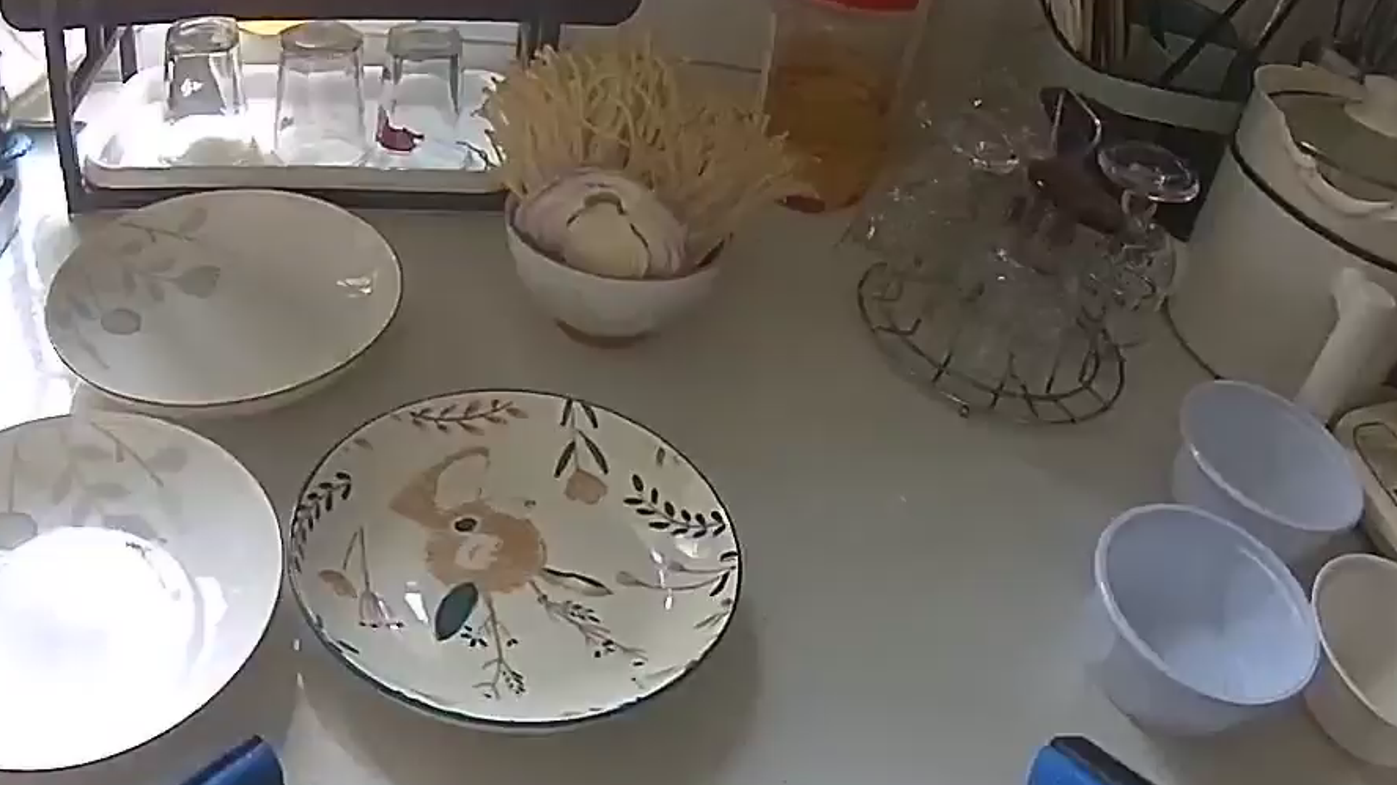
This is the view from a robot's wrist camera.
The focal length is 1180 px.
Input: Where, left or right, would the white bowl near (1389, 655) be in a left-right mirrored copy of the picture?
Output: left
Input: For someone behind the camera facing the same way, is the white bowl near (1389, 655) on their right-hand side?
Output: yes
